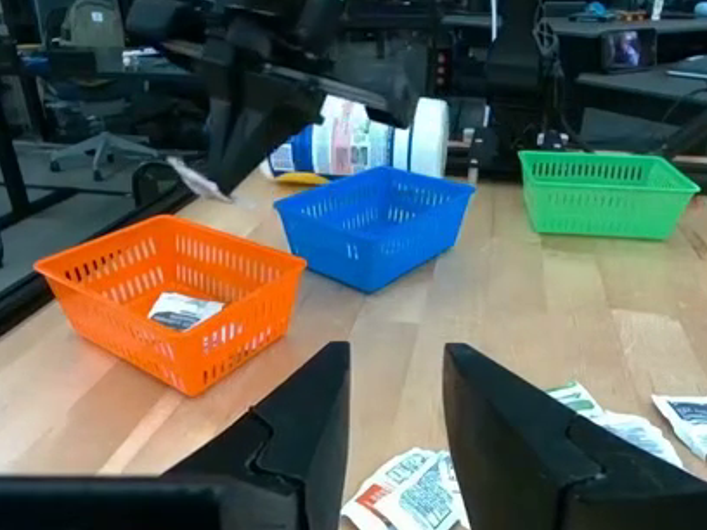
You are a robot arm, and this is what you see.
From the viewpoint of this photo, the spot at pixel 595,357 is 372 millimeters away.
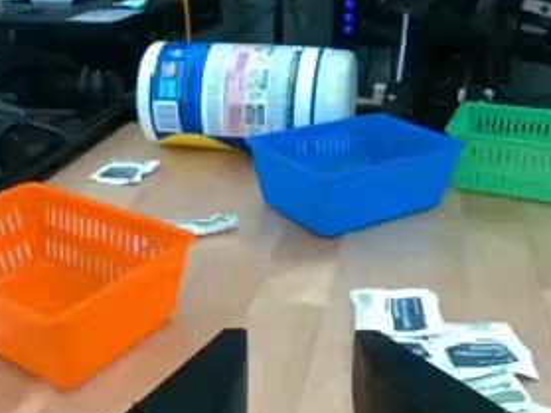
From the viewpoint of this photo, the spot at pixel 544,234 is 516 millimeters away.
